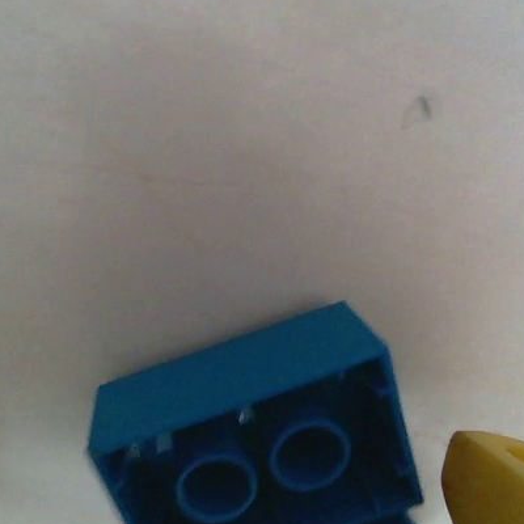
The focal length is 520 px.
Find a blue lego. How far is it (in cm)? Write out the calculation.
Pixel: (252, 455)
Edges: (118, 508), (406, 437)
Apparent size = √((406 - 118)² + (508 - 437)²) = 297 px
Actual size ≈ 4.5 cm
Distance = focal length · actual size / apparent size = 520 · 4.5 / 297 = 7.9 cm
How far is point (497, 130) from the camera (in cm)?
8.9
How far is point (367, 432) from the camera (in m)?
0.086
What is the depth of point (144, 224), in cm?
8.8
